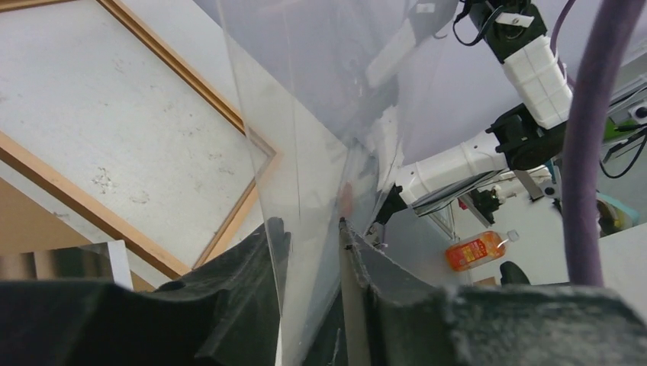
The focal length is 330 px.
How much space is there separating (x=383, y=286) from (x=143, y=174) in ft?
1.52

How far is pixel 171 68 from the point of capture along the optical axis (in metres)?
0.60

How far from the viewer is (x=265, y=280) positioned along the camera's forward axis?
0.300 ft

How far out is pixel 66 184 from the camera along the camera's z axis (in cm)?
36.4

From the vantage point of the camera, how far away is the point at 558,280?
2167 millimetres

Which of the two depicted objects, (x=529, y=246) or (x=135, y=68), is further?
(x=529, y=246)

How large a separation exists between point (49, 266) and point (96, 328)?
398mm

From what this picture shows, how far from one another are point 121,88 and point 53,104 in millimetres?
103

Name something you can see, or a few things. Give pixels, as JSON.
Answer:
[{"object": "pane", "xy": [305, 114]}]

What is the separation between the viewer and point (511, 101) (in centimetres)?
80.0

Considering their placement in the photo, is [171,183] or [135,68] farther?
[135,68]

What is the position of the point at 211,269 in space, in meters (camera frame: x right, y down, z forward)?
(-0.029, 0.022, 0.087)

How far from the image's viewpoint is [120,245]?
1.261 feet

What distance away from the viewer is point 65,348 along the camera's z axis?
0.098 ft

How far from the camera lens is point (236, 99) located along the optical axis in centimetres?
67.8

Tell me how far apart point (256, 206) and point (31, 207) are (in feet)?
0.98

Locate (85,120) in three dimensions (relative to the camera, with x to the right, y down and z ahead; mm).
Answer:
(-315, -88, 435)

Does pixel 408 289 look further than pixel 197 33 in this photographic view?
No
